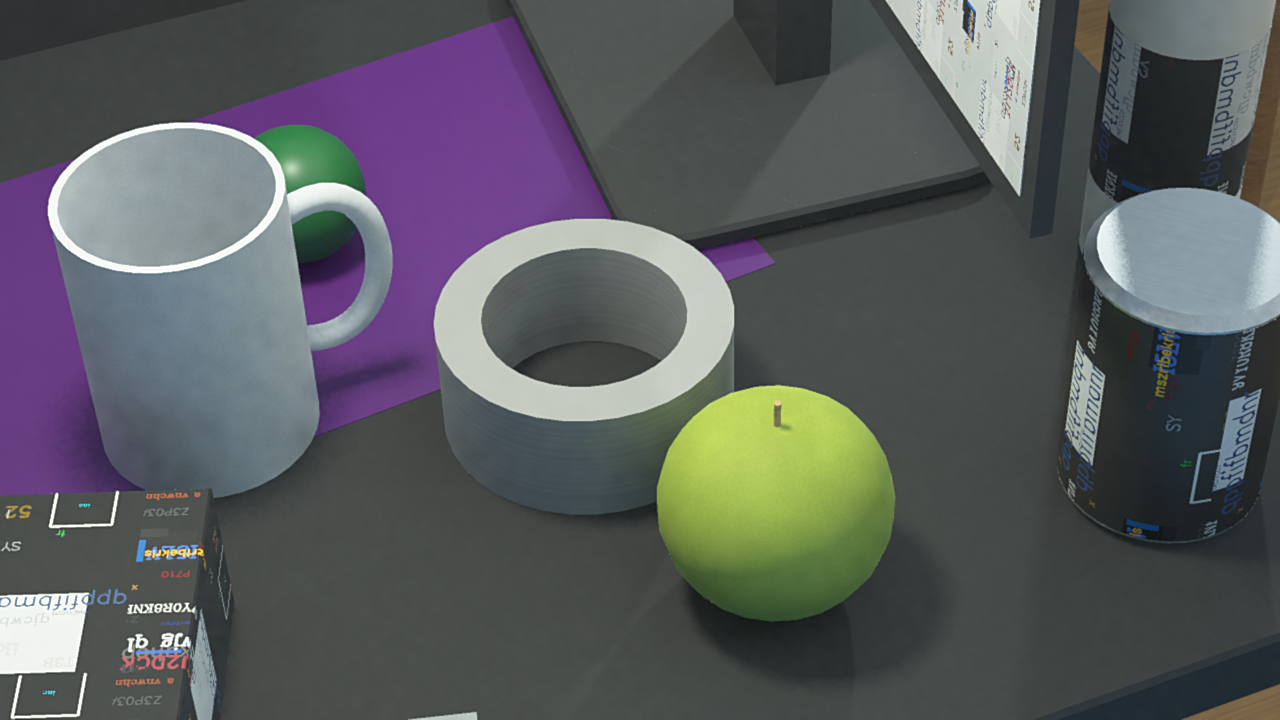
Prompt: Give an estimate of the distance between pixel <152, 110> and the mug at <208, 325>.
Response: Approx. 10.1in.

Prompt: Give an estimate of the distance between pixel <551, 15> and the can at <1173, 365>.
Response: Approx. 15.5in.

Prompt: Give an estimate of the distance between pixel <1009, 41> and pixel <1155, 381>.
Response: Approx. 5.2in.

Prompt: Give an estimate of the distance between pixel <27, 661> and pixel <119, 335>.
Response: Approx. 5.2in.

